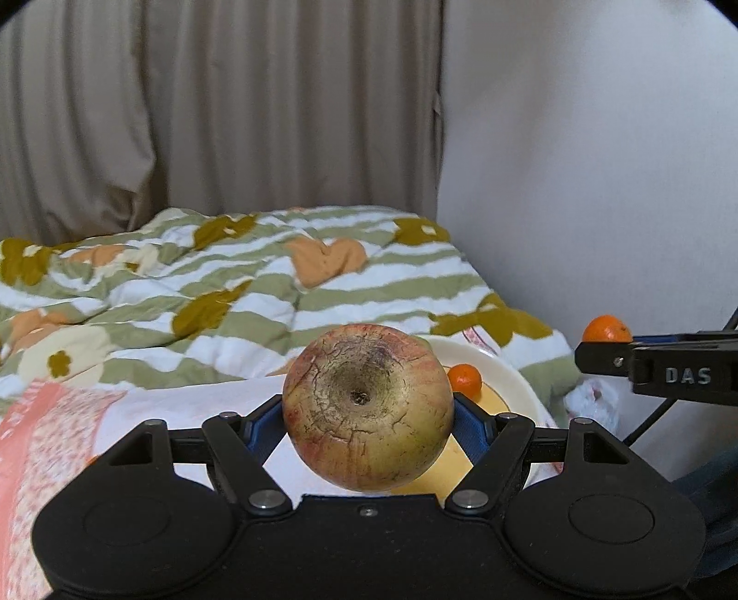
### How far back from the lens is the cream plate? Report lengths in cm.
33.1

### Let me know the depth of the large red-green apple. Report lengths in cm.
11.6

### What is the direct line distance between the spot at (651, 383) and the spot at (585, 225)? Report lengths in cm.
74.3

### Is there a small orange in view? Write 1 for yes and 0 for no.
1

